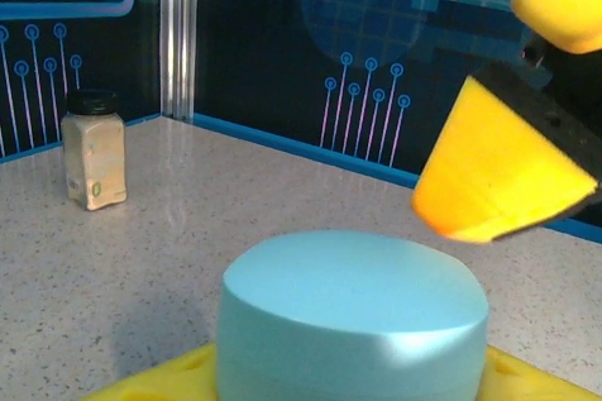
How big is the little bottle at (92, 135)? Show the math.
Physical size: about 11.1 cm
Edges: (92, 88), (94, 209)
Apparent size = sqrt((94 - 92)^2 + (209 - 88)^2) = 121 px
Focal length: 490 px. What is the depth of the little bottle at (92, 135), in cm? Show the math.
Distance from the camera = focal length * physical size / apparent size = 490 * 11.1 / 121 = 45.0 cm
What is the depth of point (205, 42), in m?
0.757
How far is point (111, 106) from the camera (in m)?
0.444
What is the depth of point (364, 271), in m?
0.073
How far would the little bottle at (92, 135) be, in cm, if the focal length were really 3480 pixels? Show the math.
Distance from the camera = focal length * physical size / apparent size = 3480 * 11.1 / 121 = 319.2 cm
